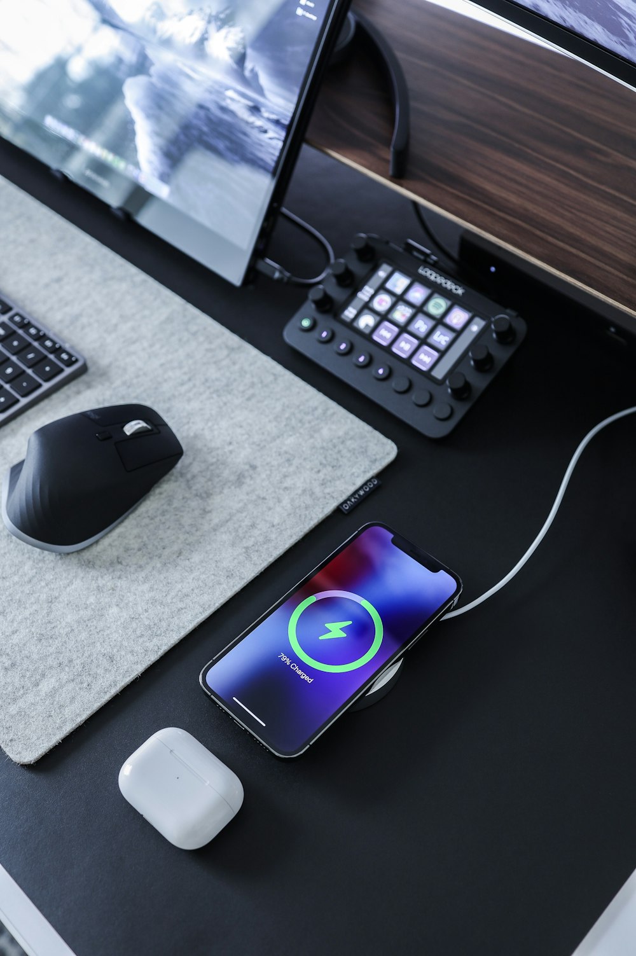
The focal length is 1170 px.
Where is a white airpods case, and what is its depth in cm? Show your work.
Position in the image: (180, 788)
Endpoints: (137, 748), (224, 826)
Size in pixels = √((224 - 137)² + (826 - 748)²) = 117 px
Actual size ≈ 5.7 cm
Depth = focal length · actual size / size in pixels = 1170 · 5.7 / 117 = 57.0 cm
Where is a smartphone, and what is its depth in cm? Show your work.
Position in the image: (330, 638)
Endpoints: (235, 719), (429, 554)
Size in pixels = √((429 - 235)² + (719 - 554)²) = 255 px
Actual size ≈ 13.2 cm
Depth = focal length · actual size / size in pixels = 1170 · 13.2 / 255 = 60.6 cm
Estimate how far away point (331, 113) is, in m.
0.741
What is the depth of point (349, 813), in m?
0.582
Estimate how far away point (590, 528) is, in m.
0.657
